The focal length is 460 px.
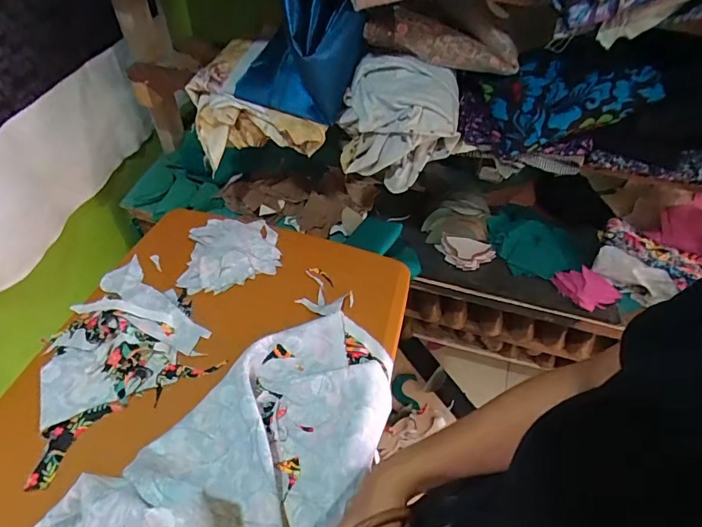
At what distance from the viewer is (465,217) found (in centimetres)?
94.6

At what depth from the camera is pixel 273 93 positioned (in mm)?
764

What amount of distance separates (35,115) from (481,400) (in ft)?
4.531

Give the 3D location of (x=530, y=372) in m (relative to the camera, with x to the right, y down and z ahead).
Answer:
(0.565, 0.342, 1.433)

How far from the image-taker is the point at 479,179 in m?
1.117

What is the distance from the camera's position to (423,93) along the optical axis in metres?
0.705

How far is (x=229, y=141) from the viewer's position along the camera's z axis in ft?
2.731

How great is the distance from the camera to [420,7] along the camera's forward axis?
2.205ft

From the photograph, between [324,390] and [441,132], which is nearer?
[324,390]

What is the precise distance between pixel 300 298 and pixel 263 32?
0.487 meters

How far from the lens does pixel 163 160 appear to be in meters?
1.103

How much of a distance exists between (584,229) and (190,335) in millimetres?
850

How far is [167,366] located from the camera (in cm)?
64.1

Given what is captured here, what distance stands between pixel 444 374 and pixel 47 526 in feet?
3.636

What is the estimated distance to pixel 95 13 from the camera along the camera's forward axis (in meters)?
0.881

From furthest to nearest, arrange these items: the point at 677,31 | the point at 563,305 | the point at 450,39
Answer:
the point at 563,305 > the point at 450,39 > the point at 677,31

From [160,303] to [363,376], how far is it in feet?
1.117

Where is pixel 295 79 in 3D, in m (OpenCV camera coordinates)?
(-0.091, -0.304, 0.750)

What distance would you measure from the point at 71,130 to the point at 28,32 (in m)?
0.183

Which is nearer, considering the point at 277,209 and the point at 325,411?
the point at 325,411

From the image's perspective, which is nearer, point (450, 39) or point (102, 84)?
point (450, 39)

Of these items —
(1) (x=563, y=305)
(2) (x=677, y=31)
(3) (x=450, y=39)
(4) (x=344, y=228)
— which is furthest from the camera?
(4) (x=344, y=228)

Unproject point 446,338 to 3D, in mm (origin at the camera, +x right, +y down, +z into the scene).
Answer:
(272, 215, 1295)
